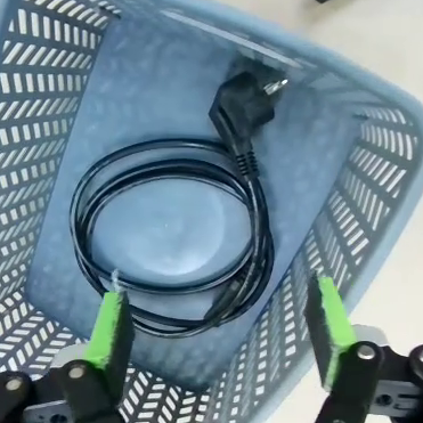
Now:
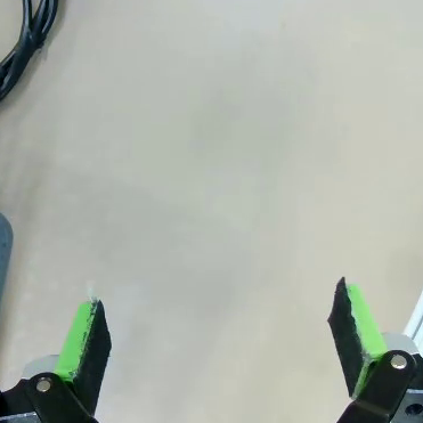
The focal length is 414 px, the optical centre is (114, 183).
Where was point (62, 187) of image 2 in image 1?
[416, 88]
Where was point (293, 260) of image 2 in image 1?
out of view
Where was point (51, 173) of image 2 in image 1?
[407, 72]
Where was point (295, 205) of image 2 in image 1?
out of view
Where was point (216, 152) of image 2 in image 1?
out of view
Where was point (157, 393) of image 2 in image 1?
out of view
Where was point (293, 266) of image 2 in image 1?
out of view
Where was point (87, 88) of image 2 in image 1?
out of view
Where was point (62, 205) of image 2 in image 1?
hidden
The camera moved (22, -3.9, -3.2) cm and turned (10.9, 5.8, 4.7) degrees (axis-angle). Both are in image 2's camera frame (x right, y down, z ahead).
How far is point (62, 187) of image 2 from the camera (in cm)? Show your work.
Same point in image 1: (416, 88)
Lens distortion: too large to triangulate
Depth by eye ≈ 29.2 cm
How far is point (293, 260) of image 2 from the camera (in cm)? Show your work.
Same point in image 1: out of view, so can't triangulate
Depth by eye ≈ 25.4 cm
